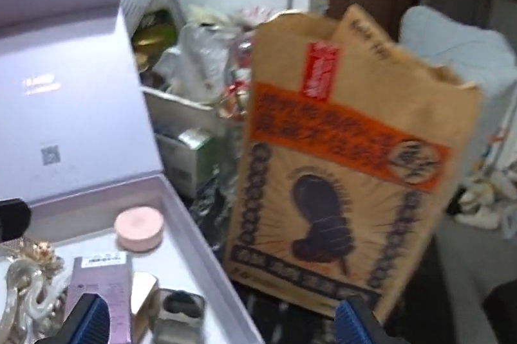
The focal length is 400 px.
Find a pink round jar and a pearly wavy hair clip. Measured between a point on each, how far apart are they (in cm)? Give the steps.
Pink round jar: pixel (138, 229), depth ≈ 39.4 cm
Pearly wavy hair clip: pixel (21, 310), depth ≈ 29.9 cm
Difference in the image plane ≈ 10.8 cm
Depth difference = 39.4 - 29.9 = 9.5 cm
Straight-line distance = sqrt(difference in the image plane^2 + depth difference^2) = sqrt(10.8^2 + 9.5^2) = 14.4 cm
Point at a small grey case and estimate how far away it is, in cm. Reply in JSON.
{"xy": [179, 321], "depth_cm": 29.2}
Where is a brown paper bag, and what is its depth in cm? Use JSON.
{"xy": [350, 166], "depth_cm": 26.0}
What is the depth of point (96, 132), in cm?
39.8
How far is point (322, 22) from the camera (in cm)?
27.5
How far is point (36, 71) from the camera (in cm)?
39.0
